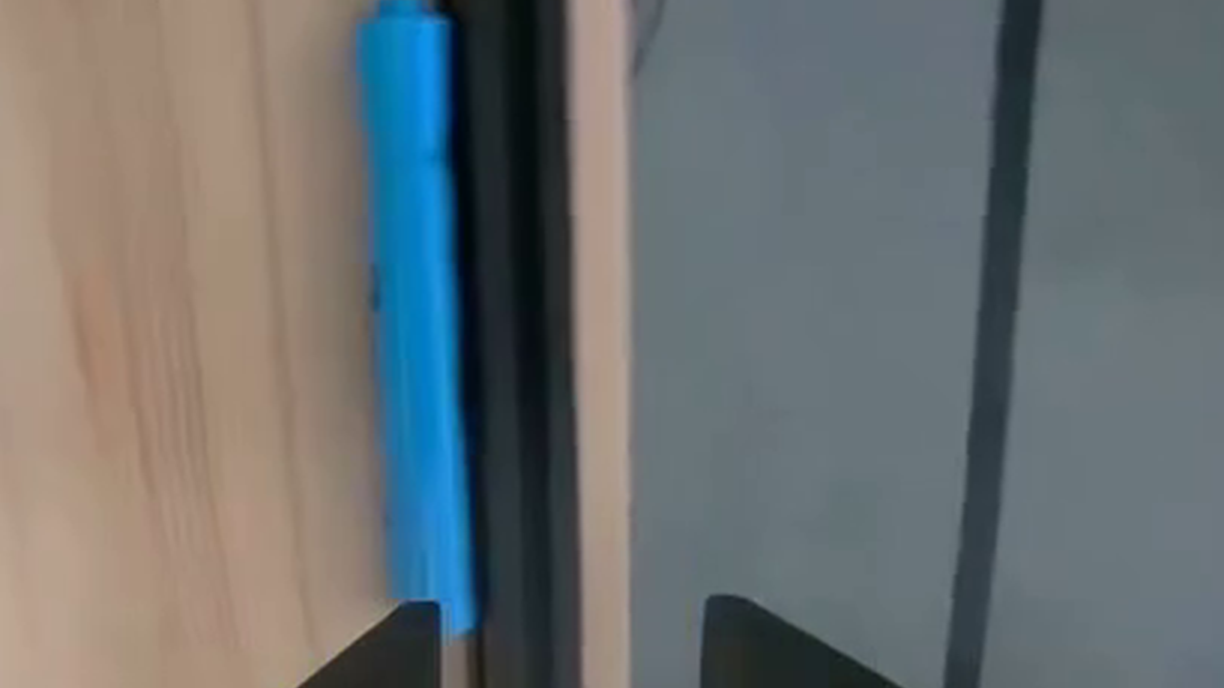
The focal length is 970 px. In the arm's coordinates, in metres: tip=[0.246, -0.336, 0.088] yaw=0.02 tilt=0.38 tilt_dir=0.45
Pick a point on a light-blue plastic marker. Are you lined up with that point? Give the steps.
Light-blue plastic marker: at (405, 34)
Going straight down, the gripper lands at: (375, 474)
Offset right in the picture ≈ 0.004 m
Offset up in the picture ≈ 0.081 m
Picture right, in the arm's axes = (cos(yaw), sin(yaw)) = (cos(0.02), sin(0.02)) = (1.000, 0.020)
Picture up, in the arm's axes = (-sin(yaw), cos(yaw)) = (-0.020, 1.000)
Move = offset right · picture right + offset up · picture up = 0.004 · (1.000, 0.020) + 0.081 · (-0.020, 1.000) = (0.002, 0.081) m
Target = tip + move = (0.246, -0.336) + (0.002, 0.081) = (0.248, -0.255) m
Length of the move = √(0.002² + 0.081²) = 0.081 m
Lined up (within 0.02 m)? 0.081 ≥ 0.02, so no
